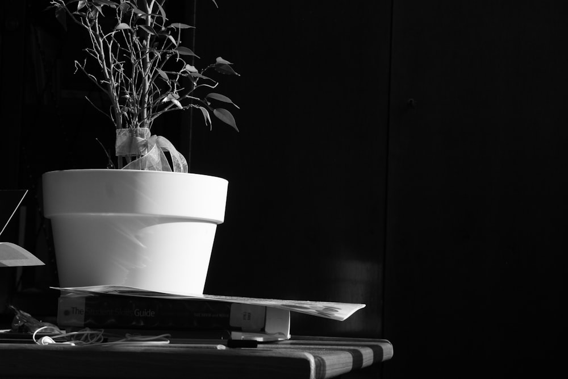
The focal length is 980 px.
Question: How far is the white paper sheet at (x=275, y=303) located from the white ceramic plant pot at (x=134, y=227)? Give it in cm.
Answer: 22.4cm

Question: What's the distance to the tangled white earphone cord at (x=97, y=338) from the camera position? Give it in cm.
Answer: 83.3cm

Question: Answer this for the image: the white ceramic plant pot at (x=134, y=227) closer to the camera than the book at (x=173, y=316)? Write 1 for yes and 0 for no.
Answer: 0

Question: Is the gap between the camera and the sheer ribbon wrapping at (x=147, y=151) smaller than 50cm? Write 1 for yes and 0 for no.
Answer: 0

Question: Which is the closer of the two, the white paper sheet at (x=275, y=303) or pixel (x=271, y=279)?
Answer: The white paper sheet at (x=275, y=303)

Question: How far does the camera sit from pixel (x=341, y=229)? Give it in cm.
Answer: 148.9cm

